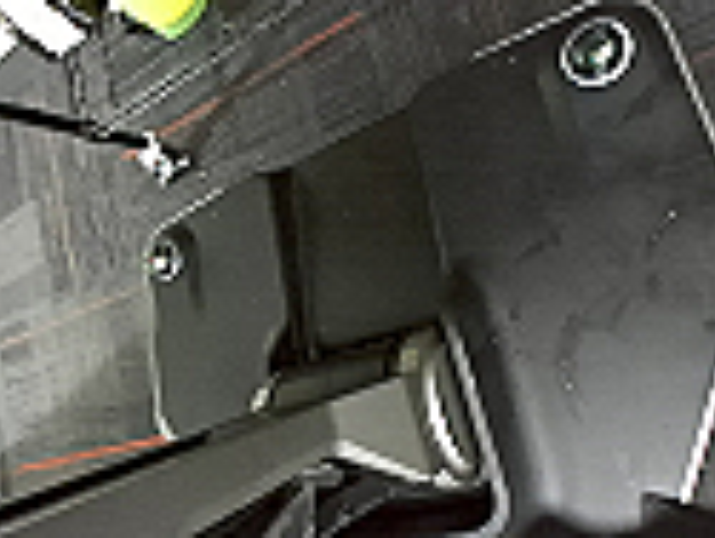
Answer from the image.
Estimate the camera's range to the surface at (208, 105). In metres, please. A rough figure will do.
1.00 m
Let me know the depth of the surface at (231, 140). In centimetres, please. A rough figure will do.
98 cm
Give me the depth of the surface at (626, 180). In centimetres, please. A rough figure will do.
39 cm
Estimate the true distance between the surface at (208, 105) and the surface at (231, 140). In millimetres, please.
93 mm
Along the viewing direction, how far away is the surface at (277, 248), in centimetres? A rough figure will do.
58 cm
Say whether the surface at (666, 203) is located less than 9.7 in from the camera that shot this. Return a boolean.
false
